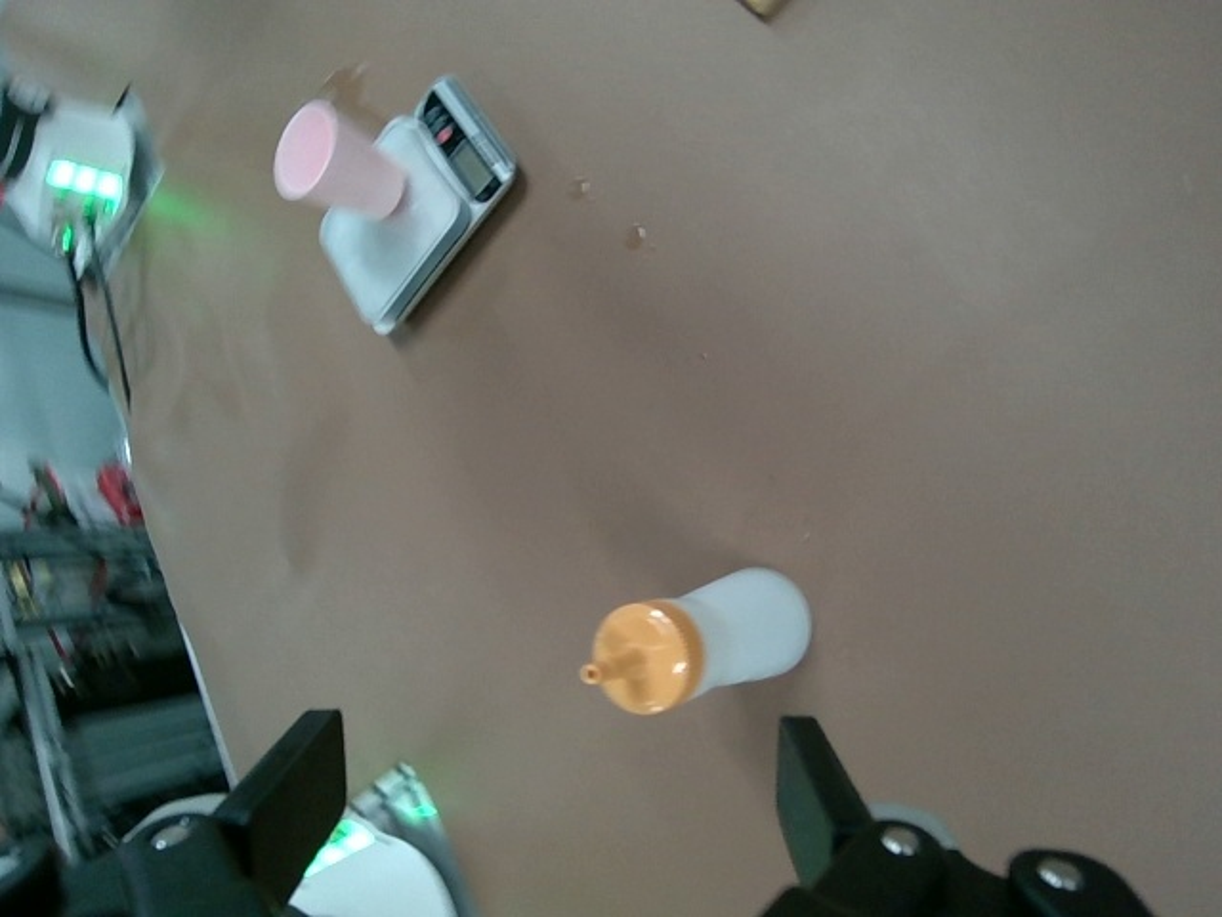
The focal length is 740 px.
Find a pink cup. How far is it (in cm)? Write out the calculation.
Pixel: (329, 163)
Edges: (311, 199), (366, 138)
Span in pixels = sqrt((366 - 311)^2 + (199 - 138)^2) = 82 px
Actual span ≈ 6.8 cm
Depth = focal length * actual span / span in pixels = 740 * 6.8 / 82 = 61.4 cm
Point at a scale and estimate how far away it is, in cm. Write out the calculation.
Pixel: (461, 167)
Edges: (345, 286), (483, 113)
Span in pixels = sqrt((483 - 345)^2 + (286 - 113)^2) = 221 px
Actual span ≈ 20.1 cm
Depth = focal length * actual span / span in pixels = 740 * 20.1 / 221 = 67.3 cm
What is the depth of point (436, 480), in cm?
65.8
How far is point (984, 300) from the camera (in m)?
0.426
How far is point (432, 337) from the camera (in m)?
0.672
